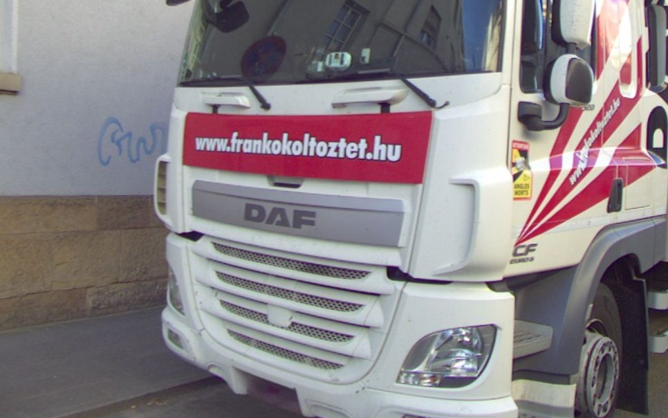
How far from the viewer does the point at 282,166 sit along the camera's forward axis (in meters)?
3.52

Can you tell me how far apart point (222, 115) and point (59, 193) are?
2779 mm

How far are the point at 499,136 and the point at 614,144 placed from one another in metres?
1.22

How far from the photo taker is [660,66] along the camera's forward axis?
458 cm

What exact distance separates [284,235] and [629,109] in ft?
6.99

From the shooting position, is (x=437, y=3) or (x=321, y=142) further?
(x=321, y=142)

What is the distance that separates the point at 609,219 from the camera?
144 inches

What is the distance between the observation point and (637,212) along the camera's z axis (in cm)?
408

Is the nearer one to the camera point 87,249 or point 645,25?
point 645,25

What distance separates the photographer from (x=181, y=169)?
13.4 ft

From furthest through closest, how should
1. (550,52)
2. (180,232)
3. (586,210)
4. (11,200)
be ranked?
(11,200), (180,232), (550,52), (586,210)

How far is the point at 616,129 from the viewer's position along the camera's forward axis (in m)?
3.93

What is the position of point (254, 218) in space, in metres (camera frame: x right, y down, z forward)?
(-0.43, 0.05, 3.67)

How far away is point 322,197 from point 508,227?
90cm

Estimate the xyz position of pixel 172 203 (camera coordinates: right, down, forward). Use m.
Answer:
(-1.01, -0.04, 4.22)

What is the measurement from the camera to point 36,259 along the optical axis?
228 inches

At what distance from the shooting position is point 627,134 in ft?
13.5

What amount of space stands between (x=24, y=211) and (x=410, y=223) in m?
3.97

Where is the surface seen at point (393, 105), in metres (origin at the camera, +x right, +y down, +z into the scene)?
(0.27, -0.45, 3.11)

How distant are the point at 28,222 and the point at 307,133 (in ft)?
11.3

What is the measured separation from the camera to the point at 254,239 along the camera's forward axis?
3.70 m

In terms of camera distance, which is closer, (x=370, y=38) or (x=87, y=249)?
(x=370, y=38)

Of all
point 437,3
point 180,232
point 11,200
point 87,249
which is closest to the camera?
point 437,3
